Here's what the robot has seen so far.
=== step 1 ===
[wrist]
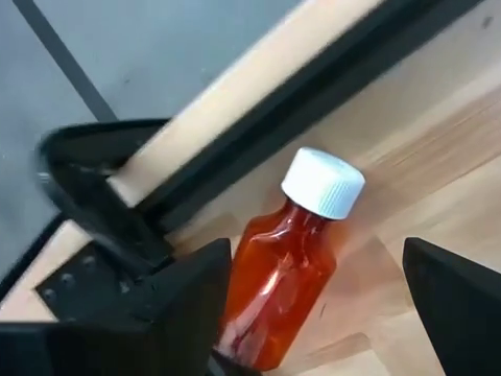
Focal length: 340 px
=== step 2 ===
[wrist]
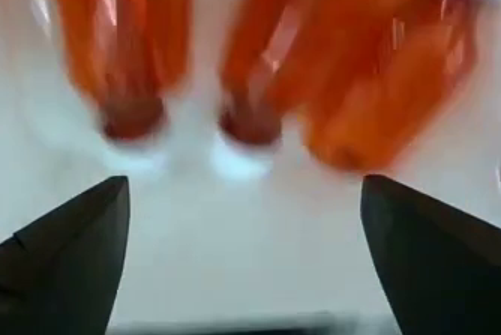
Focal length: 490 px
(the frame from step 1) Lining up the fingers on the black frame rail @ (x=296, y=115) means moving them 0.7 centimeters left and 3.8 centimeters up.
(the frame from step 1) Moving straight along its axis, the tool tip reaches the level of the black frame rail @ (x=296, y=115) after 3.9 centimeters.
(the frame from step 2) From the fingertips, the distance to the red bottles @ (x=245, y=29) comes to 8.6 centimeters.
